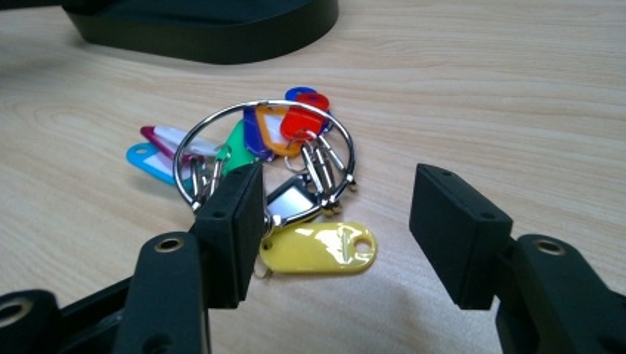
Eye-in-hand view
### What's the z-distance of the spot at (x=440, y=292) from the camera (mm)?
118

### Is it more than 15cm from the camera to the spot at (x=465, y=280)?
no

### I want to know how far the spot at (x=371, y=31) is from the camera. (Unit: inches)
10.1

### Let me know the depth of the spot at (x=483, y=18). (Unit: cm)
25.0

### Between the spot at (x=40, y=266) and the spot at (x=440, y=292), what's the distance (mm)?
176

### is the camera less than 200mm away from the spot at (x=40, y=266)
yes

